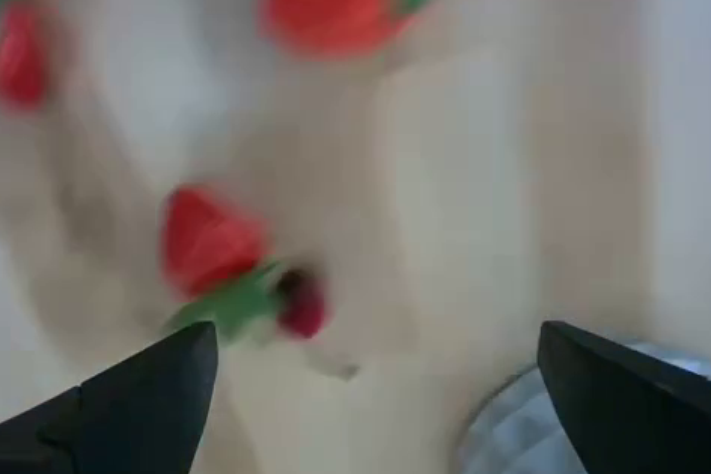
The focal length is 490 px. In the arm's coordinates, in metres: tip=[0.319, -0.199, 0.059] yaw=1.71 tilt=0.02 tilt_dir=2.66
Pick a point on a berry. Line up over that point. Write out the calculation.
Berry: at (213, 247)
Going straight down, the gripper lands at: (373, 245)
Error right in the picture ≈ -0.049 m
Error up in the picture ≈ 0.008 m
Picture right, in the arm's axes = (cos(yaw), sin(yaw)) = (cos(1.71), sin(1.71)) = (-0.139, 0.990)
Picture up, in the arm's axes = (-sin(yaw), cos(yaw)) = (-0.990, -0.139)
Move = error right × picture right + error up × picture up = -0.049 × (-0.139, 0.990) + 0.008 × (-0.990, -0.139) = (-0.001, -0.050) m
Goal = tip + move = (0.319, -0.199) + (-0.001, -0.050) = (0.318, -0.249) m
Length of the move = √((-0.001)² + (-0.050)²) = 0.050 m
Lined up before moving (within 0.02 m)? 0.050 ≥ 0.02, so no
